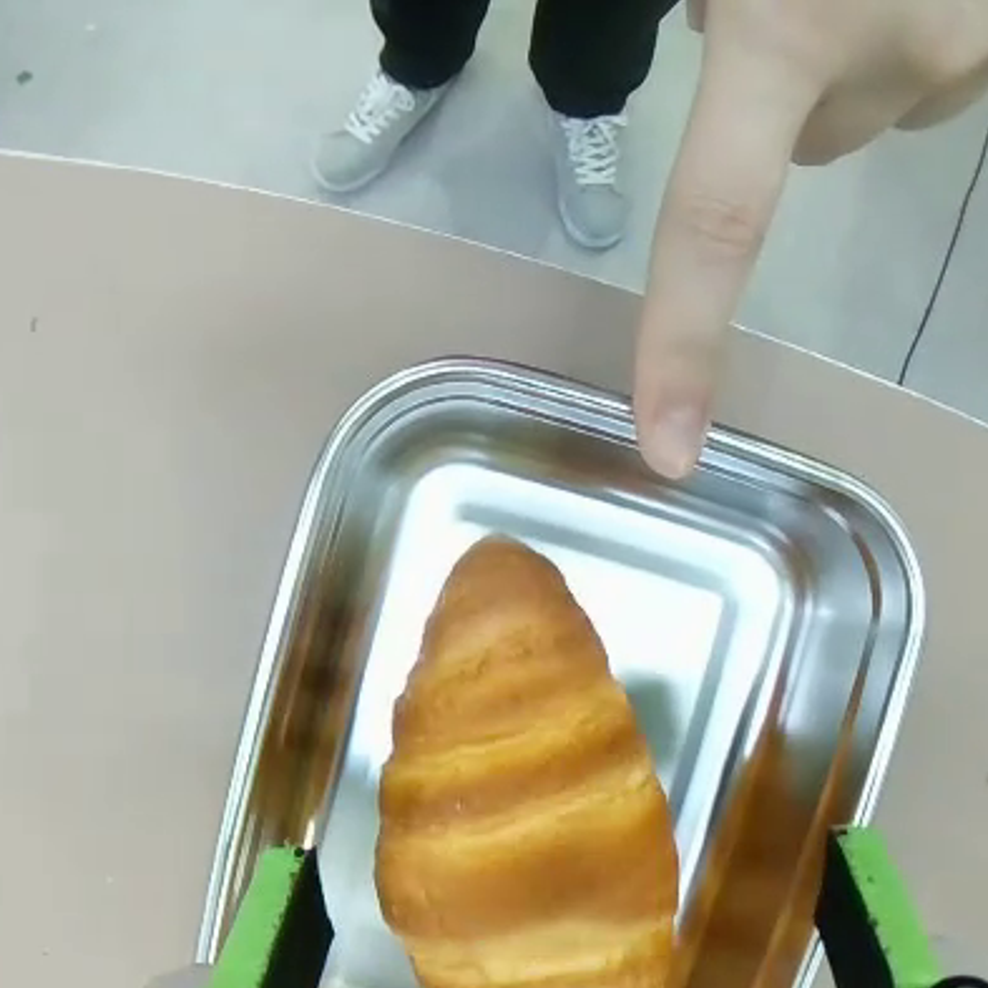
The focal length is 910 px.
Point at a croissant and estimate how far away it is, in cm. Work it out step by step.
Position in the image: (526, 820)
Edge pixels: (380, 828), (669, 828)
Size in the image = 669 - 380 = 289 px
Physical size ≈ 6.4 cm
Distance = focal length · physical size / size in the image = 910 · 6.4 / 289 = 20.2 cm
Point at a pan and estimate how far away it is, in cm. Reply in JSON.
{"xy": [868, 594], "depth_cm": 19.1}
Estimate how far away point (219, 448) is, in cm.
21.8
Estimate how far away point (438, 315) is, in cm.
22.0
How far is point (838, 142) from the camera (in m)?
0.155
